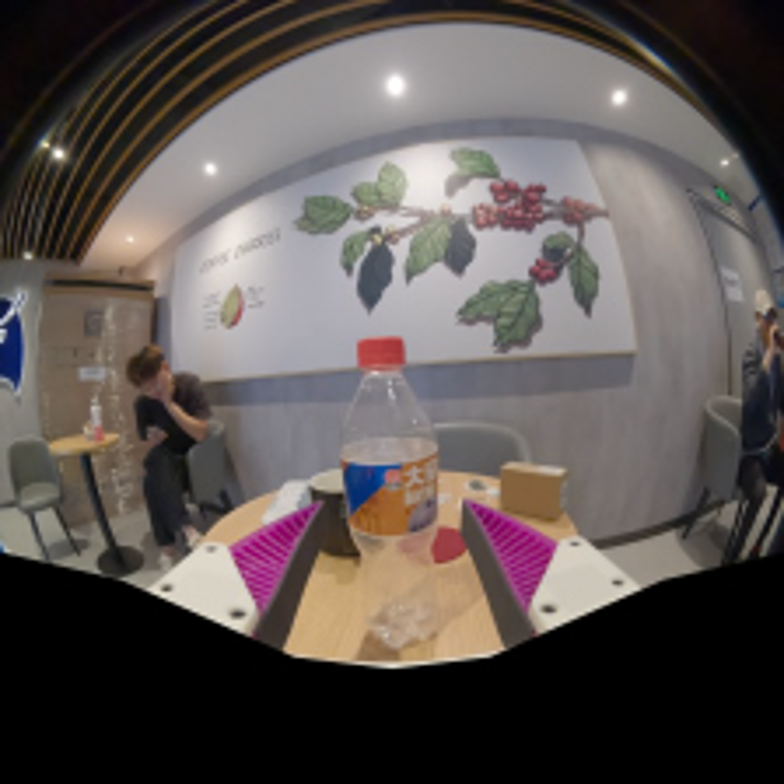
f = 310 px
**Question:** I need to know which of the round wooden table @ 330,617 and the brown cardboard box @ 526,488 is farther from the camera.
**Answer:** It would be the brown cardboard box.

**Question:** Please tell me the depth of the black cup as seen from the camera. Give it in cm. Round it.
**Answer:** 35 cm.

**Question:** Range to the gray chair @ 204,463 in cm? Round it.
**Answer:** The depth is 146 cm.

